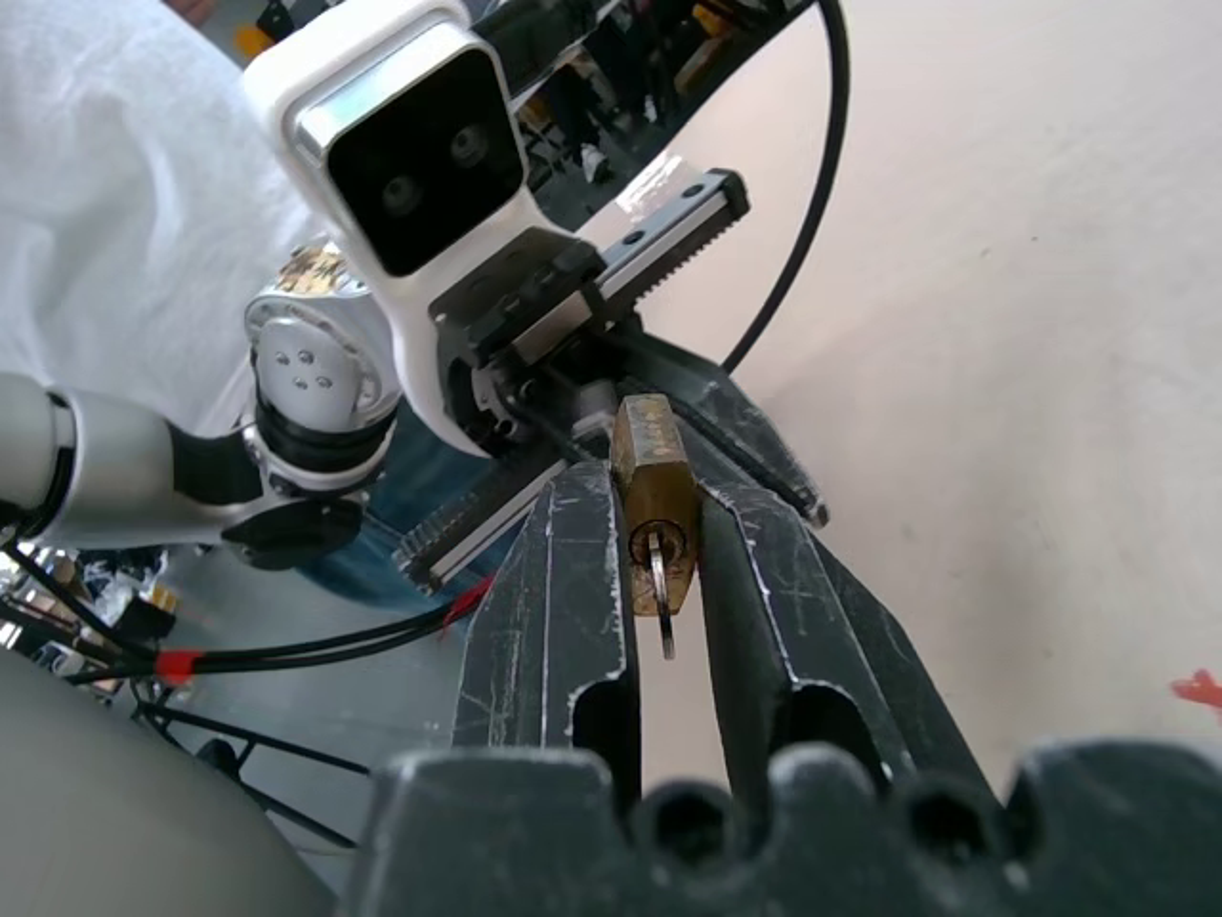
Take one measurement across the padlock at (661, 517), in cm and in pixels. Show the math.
True span ≈ 3.2 cm
Endpoints: (641, 394), (677, 614)
Apparent span = √((677 − 641)² + (614 − 394)²) = 223 px
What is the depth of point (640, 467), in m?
0.093
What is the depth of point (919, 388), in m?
0.262
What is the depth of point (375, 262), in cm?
16.0
